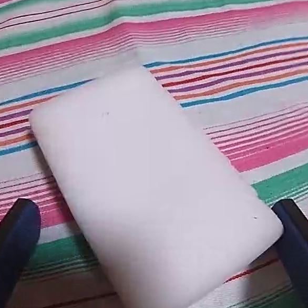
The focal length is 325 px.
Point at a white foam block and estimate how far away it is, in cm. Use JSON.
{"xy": [156, 191], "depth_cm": 10.4}
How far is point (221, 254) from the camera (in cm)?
8.9
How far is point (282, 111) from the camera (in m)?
0.15
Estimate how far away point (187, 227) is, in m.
0.10
